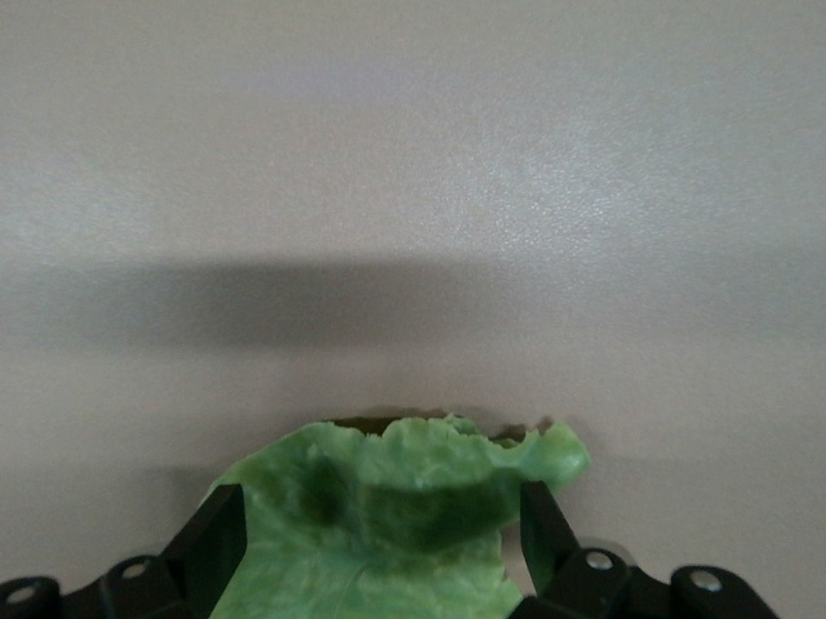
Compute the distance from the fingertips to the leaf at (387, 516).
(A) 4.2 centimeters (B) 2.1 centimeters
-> B
